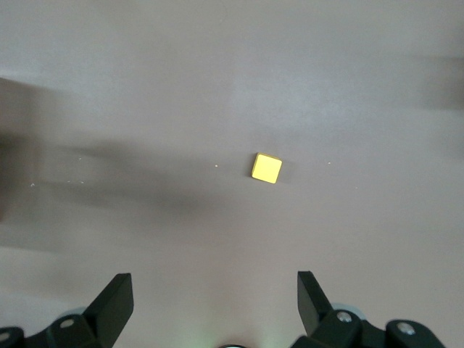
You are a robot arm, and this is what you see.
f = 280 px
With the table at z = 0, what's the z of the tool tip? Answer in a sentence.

I'd estimate 0.466 m.

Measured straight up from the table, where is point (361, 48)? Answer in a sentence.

Its height is 0.000 m.

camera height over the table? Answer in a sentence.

It's 0.615 m up.

